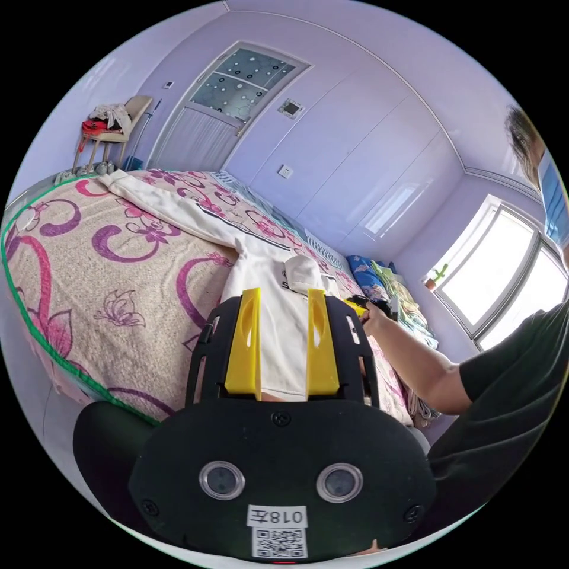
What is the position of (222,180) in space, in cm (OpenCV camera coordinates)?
(-52.9, -89.7, 114.4)

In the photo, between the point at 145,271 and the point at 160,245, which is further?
the point at 160,245

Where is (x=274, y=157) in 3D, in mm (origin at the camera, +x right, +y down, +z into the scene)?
(-132, -1389, 1429)

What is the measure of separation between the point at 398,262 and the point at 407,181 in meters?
1.111

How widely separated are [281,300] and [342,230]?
5.693ft

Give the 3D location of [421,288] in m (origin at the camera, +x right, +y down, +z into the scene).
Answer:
(1.588, -0.011, 1.578)

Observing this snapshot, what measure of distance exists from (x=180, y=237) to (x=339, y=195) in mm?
1808

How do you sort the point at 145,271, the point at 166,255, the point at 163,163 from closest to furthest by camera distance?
the point at 145,271 → the point at 166,255 → the point at 163,163

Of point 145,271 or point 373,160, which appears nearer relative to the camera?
point 145,271

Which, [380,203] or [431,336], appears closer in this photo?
[431,336]

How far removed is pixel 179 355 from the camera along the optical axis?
206mm

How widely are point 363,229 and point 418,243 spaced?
0.892 m

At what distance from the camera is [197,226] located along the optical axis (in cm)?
45.5

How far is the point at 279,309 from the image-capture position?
1.501 feet

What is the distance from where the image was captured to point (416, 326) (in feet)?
3.696

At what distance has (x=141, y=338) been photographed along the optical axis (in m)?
0.176

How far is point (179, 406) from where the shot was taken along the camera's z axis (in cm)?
16.5

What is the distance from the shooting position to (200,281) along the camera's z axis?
33.6 cm

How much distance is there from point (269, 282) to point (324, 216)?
159.5 cm

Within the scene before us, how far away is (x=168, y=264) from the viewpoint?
29.9 centimetres

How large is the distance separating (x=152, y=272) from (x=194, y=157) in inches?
80.16

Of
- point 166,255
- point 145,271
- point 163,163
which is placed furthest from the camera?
point 163,163

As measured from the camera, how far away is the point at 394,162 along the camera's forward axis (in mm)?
1358
